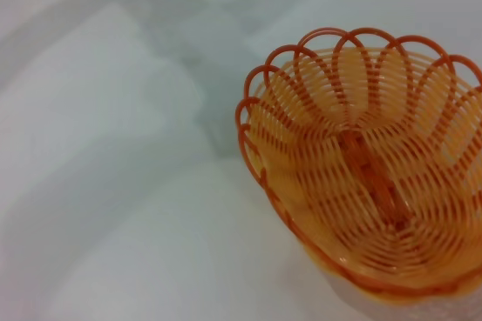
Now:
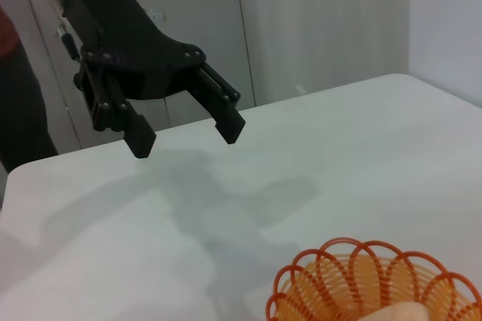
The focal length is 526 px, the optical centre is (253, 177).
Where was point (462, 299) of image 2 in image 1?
[463, 85]
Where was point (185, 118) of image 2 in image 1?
out of view
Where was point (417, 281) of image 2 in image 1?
[411, 71]
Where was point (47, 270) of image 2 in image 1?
out of view
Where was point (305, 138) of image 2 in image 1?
out of view
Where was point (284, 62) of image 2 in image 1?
out of view
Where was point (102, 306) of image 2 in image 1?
[61, 132]
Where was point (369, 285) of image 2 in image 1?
[355, 83]
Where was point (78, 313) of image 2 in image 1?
[36, 141]
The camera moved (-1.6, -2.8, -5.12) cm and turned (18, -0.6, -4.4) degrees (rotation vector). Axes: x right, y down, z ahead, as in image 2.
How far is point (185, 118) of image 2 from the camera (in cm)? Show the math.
In image 1: out of view, so can't triangulate
Depth by eye ≈ 215.2 cm
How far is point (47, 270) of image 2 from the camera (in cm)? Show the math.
In image 1: out of view, so can't triangulate
Depth by eye ≈ 50.3 cm
